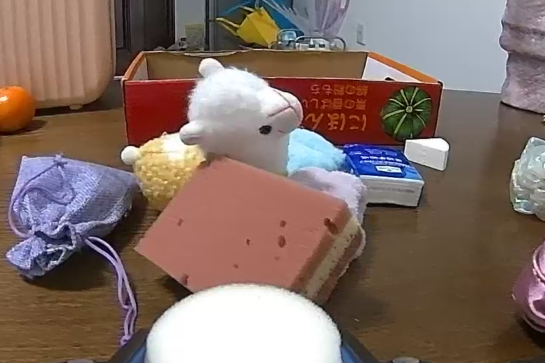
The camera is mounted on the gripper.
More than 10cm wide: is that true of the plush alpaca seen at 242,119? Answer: No
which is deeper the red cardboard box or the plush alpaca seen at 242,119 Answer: The red cardboard box
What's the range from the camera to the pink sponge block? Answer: ~23.4cm
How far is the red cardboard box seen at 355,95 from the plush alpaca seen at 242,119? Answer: ~25.0cm
